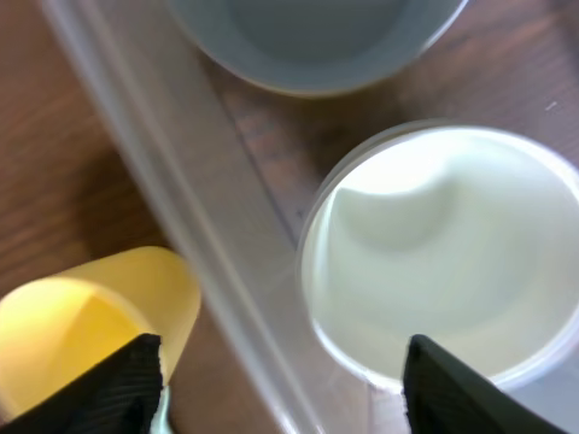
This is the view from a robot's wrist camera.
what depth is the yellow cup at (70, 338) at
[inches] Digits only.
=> 7.3
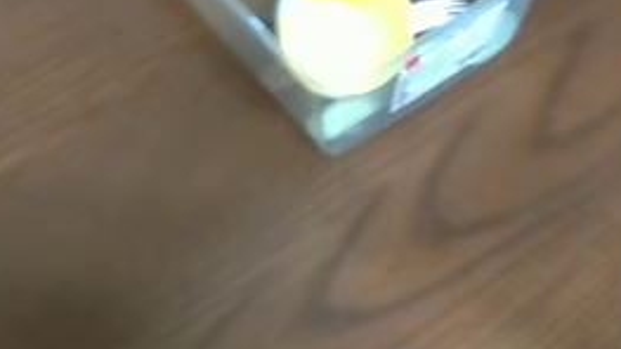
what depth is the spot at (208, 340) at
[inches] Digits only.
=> 18.6
